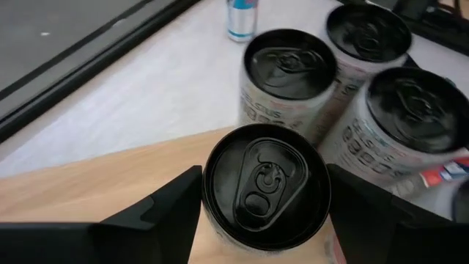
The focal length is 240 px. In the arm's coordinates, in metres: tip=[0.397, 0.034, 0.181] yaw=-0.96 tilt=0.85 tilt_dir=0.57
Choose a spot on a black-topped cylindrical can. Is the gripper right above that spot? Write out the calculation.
Black-topped cylindrical can: pixel (265, 182)
Going straight down, the gripper lands at: (258, 175)
Error right in the picture ≈ 0.002 m
Error up in the picture ≈ -0.006 m
Picture right, in the arm's axes = (cos(yaw), sin(yaw)) = (cos(-0.96), sin(-0.96)) = (0.574, -0.819)
Picture up, in the arm's axes = (-sin(yaw), cos(yaw)) = (0.819, 0.574)
Move = error right × picture right + error up × picture up = 0.002 × (0.574, -0.819) + (-0.006) × (0.819, 0.574) = (-0.004, -0.005) m
New position = tip + move = (0.397, 0.034) + (-0.004, -0.005) = (0.393, 0.029) m
Distance to move = √((-0.004)² + (-0.005)²) = 0.006 m
Lined up (within 0.02 m)? 0.006 < 0.02, so yes
